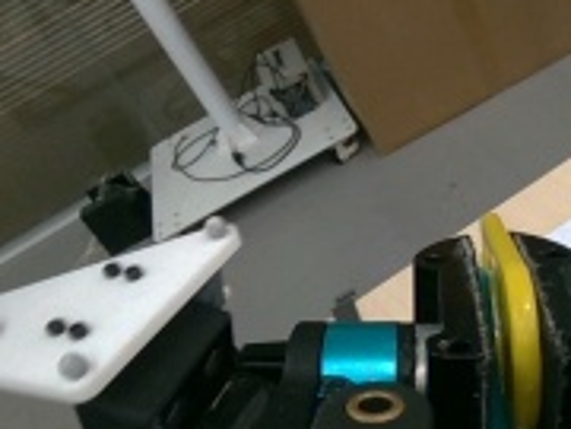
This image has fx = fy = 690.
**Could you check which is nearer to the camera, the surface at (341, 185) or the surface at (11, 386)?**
The surface at (11, 386)

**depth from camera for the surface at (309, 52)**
Around 2.38 meters

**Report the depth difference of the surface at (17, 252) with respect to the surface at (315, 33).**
Around 0.80 meters

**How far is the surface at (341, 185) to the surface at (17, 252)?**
Around 1.29 meters

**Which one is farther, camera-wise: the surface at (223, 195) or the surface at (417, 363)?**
The surface at (223, 195)

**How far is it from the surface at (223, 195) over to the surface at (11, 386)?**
Around 1.92 meters

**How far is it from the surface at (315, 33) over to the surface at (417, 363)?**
Around 1.85 meters

